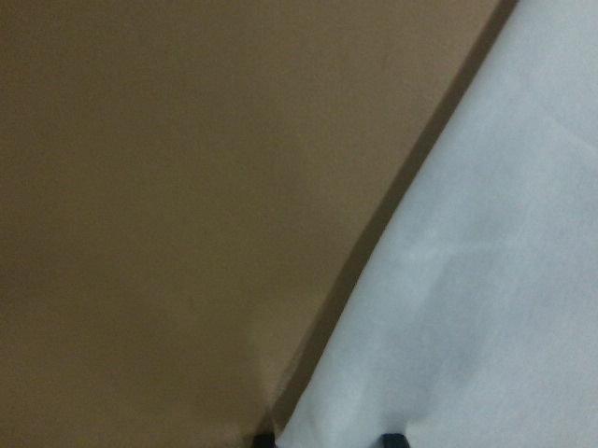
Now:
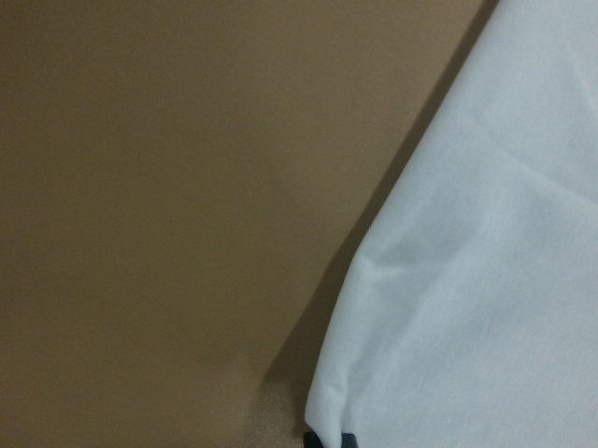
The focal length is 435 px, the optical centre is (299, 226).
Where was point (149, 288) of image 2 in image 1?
[158, 267]
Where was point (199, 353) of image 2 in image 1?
[213, 339]
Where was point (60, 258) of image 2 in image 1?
[57, 231]
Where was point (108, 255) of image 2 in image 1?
[112, 229]
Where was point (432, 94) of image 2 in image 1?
[474, 52]
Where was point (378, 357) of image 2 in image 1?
[411, 345]
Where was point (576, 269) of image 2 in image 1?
out of view
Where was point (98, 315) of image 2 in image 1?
[101, 296]
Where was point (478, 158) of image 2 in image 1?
[524, 124]
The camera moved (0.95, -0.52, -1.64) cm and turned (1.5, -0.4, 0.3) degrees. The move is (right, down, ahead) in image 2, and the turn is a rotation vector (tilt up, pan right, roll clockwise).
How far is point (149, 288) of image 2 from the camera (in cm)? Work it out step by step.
Match in image 1: (158, 267)
Lens distortion: small
Without the rotation = (158, 267) rotated by (-1.5, 0.4, -0.3) degrees = (161, 279)
Shift in x = 161 - 149 = 12 px
Pixels from centre = 161 - 299 = -138 px
Depth = (focal length × move right - pixels from centre × move ahead) / shift = (435 × 0.95 - (-138) × (-1.64)) / 12 = (413.25 - 226.32) / 12 = 186.93 / 12 = 15.6 cm
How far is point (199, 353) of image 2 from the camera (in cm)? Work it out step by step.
Match in image 1: (213, 339)
Lens distortion: small
Without the rotation = (213, 339) rotated by (-1.5, 0.4, -0.3) degrees = (216, 352)
Shift in x = 216 - 199 = 17 px
Pixels from centre = 216 - 299 = -83 px
Depth = (focal length × move right - pixels from centre × move ahead) / shift = (435 × 0.95 - (-83) × (-1.64)) / 17 = (413.25 - 136.12) / 17 = 277.13 / 17 = 16.3 cm
